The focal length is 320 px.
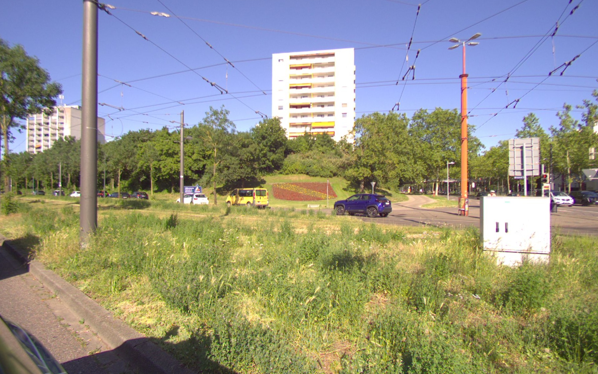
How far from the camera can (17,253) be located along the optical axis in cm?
699

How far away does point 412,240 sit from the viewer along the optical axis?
31.7 feet

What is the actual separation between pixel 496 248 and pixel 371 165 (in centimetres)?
4070

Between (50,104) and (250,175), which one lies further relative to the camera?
(250,175)

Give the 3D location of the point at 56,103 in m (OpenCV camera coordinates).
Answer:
(-11.96, -3.98, 15.64)

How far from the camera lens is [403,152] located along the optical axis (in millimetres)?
70693

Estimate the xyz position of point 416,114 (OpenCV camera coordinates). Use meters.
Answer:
(26.79, -15.93, 74.49)

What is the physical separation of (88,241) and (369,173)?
4017cm

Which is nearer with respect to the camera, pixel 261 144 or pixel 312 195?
pixel 312 195

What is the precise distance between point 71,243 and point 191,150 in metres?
50.0

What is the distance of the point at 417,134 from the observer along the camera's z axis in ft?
238

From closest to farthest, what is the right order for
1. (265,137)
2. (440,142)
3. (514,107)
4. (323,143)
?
(514,107)
(265,137)
(323,143)
(440,142)

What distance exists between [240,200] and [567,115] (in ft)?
152

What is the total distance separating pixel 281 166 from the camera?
5397cm

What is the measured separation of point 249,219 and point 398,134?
63.3 meters

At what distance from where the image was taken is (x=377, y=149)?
4419 cm

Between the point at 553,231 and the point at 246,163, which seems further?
the point at 246,163

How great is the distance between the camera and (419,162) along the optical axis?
2881 inches

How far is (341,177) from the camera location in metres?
54.0

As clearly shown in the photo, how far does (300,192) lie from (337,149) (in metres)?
16.2

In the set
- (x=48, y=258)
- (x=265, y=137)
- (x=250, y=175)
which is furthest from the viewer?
(x=265, y=137)

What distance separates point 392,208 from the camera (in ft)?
67.9

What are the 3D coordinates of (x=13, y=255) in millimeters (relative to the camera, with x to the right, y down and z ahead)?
(-6403, 1479, 7109)
